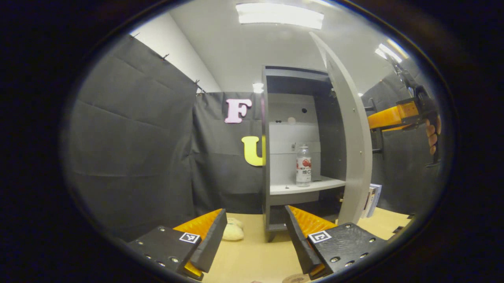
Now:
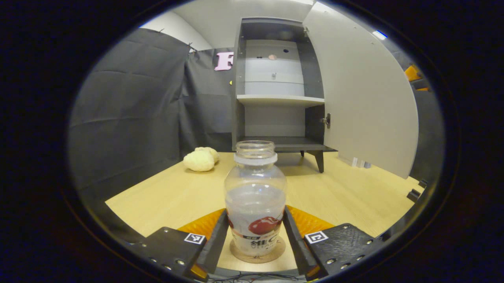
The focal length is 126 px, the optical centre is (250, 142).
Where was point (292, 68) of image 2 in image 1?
[310, 135]
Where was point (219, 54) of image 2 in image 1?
[229, 101]
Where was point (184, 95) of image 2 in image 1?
[194, 151]
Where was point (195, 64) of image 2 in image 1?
[204, 112]
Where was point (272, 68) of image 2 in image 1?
[292, 136]
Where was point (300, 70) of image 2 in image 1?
[318, 137]
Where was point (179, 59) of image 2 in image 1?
[186, 104]
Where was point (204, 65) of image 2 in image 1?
[214, 115]
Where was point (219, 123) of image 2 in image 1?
[233, 183]
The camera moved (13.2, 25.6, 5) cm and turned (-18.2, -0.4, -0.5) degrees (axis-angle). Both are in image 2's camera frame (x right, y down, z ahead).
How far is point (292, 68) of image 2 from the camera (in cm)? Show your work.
Match in image 1: (310, 135)
Lens distortion: too large to triangulate
Depth: about 64.6 cm
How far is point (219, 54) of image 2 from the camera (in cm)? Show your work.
Match in image 1: (229, 101)
Lens distortion: too large to triangulate
Depth: about 109.5 cm
